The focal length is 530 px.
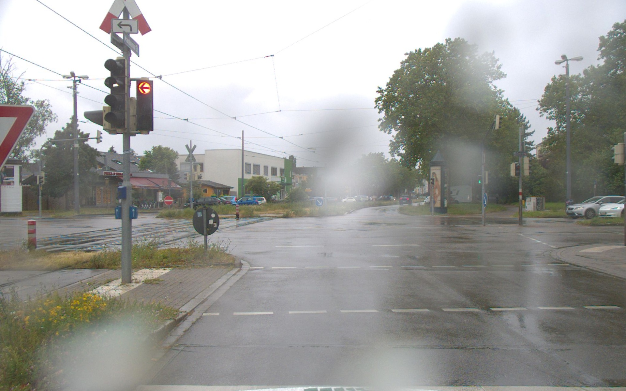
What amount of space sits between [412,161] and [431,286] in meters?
49.6

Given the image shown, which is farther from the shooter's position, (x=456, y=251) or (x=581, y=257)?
(x=456, y=251)

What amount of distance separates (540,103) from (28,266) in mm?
39498

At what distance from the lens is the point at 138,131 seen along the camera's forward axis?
879 cm

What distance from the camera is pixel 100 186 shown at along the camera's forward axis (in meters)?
59.6

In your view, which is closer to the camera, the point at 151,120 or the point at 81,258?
the point at 151,120

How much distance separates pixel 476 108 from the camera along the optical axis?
48026 mm

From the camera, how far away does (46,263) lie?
435 inches

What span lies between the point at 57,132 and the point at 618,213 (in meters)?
47.5

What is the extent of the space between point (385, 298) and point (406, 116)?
44.2 m

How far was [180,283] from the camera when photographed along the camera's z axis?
8.80 meters

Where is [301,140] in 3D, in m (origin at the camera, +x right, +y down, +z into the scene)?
(-1.13, -3.39, 36.02)

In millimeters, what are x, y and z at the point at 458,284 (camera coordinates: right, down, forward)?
(2412, 1513, 9058)

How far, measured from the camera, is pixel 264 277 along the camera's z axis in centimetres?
944

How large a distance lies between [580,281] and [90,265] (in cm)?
952

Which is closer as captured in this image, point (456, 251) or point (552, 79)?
point (456, 251)

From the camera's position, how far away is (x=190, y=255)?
36.5 ft

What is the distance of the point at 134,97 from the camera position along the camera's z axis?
8.92 m

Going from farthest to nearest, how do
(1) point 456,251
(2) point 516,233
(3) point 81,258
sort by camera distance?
(2) point 516,233 → (1) point 456,251 → (3) point 81,258

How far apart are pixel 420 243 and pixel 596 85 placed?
103ft

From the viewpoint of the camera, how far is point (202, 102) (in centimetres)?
917

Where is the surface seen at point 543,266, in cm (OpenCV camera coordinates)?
(486, 152, 1137)

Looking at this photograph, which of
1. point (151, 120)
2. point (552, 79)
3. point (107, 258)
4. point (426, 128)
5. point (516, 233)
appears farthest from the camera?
point (426, 128)
